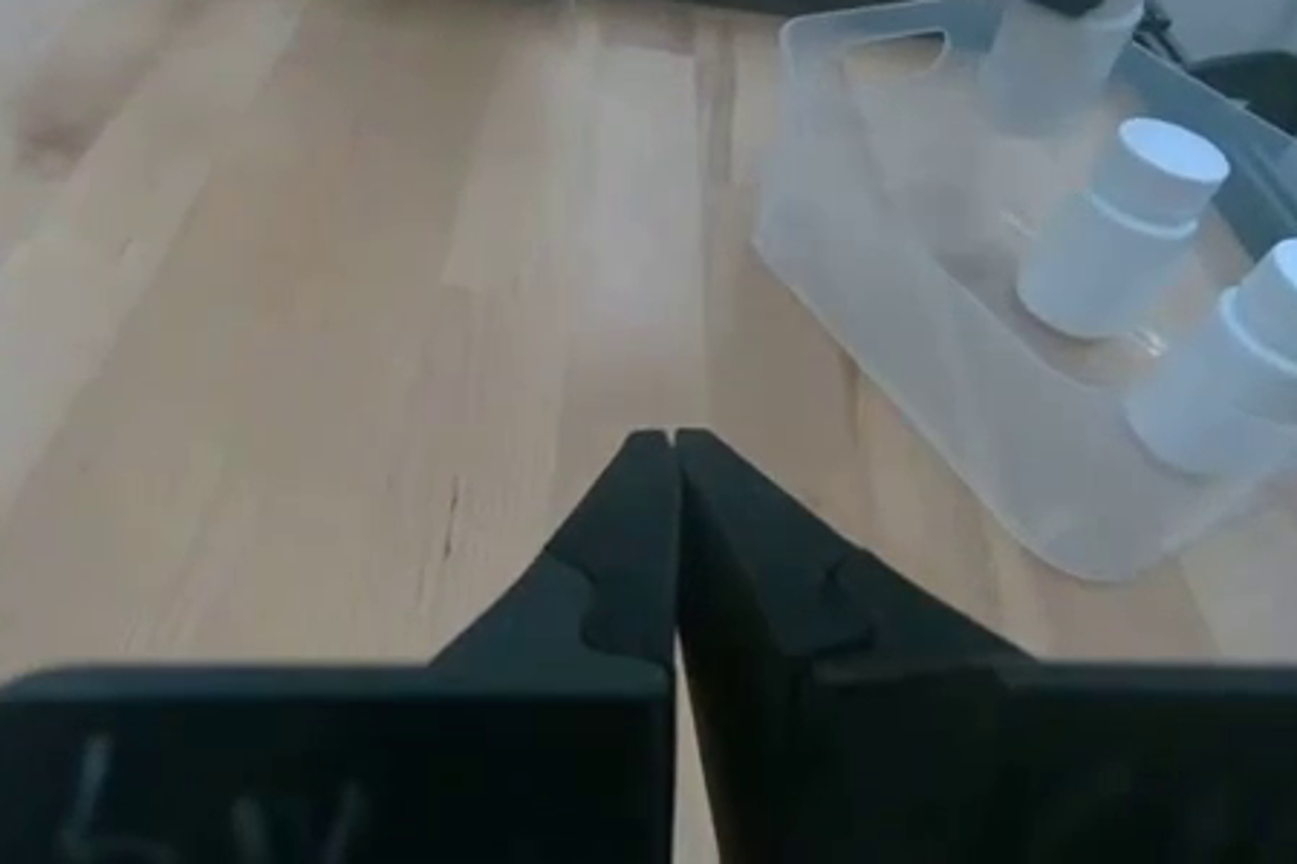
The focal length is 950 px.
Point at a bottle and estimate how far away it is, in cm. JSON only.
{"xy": [1119, 229], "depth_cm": 31.2}
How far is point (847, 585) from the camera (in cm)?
7.1
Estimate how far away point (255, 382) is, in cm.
28.8
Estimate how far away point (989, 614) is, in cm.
26.0
